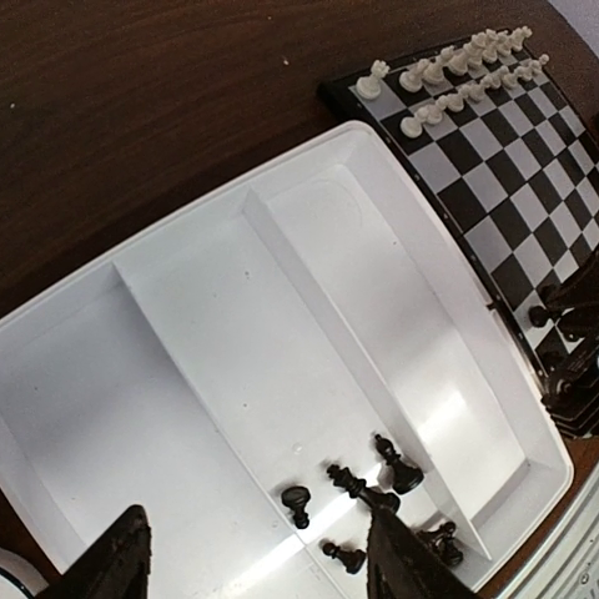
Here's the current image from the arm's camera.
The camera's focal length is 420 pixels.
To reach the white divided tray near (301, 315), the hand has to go right.
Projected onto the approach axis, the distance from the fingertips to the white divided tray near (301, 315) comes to 152 millimetres.
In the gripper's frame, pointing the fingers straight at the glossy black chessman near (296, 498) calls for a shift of 20 millimetres to the right and 88 millimetres down.
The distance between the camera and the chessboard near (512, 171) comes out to 274 millimetres.
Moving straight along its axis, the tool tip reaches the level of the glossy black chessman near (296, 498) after 85 millimetres.
